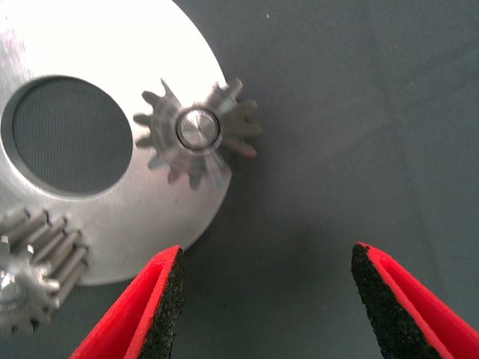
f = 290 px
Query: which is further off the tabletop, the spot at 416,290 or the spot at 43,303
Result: the spot at 416,290
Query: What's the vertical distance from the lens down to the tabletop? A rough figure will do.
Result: about 5 inches
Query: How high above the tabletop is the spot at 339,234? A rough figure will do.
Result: about 0 inches
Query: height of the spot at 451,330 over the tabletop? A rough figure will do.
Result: about 4 inches
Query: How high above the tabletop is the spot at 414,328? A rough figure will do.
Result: about 3 inches
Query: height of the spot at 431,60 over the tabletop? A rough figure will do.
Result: about 0 inches
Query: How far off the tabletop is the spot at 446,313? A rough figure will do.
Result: about 3 inches
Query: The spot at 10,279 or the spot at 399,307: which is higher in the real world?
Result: the spot at 399,307
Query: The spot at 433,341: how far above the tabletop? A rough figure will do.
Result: about 4 inches
